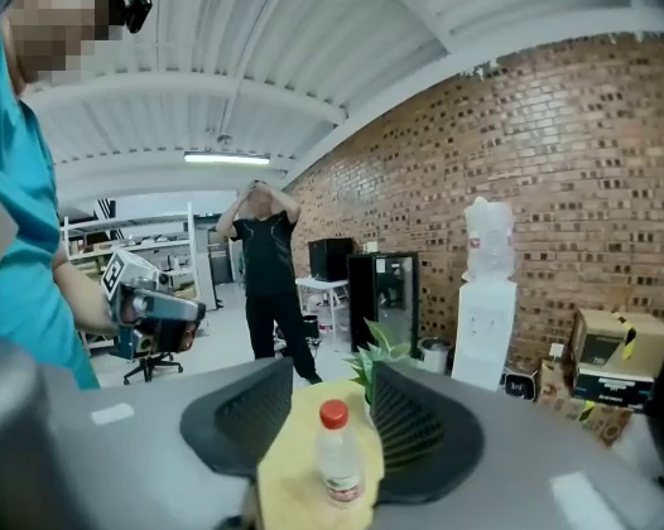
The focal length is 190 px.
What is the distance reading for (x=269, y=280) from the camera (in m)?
1.342

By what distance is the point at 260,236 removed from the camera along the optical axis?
1.300 metres

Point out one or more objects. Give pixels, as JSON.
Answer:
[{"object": "bottle", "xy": [332, 453]}]

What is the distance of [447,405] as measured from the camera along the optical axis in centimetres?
5.2

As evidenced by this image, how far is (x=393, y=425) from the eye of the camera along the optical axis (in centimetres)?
7.6

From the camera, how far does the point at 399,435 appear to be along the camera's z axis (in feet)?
0.228
